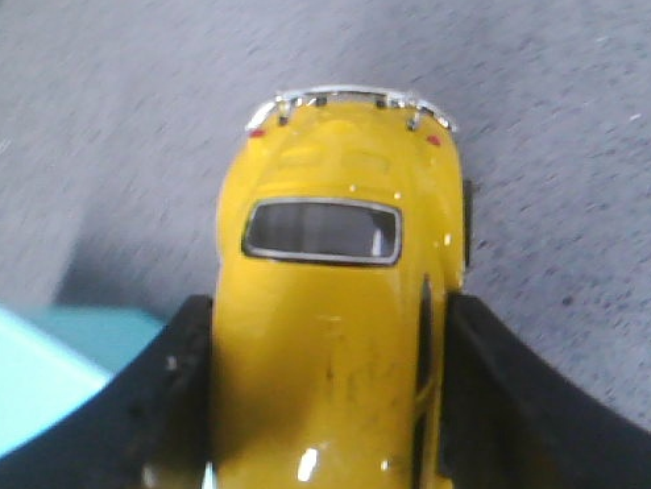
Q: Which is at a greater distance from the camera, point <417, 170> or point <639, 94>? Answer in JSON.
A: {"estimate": "point <639, 94>"}
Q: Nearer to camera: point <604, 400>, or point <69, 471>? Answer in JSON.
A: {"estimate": "point <69, 471>"}
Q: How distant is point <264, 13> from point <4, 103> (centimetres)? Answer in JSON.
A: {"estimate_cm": 18.3}
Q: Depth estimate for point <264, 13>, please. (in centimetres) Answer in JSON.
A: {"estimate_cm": 34.8}
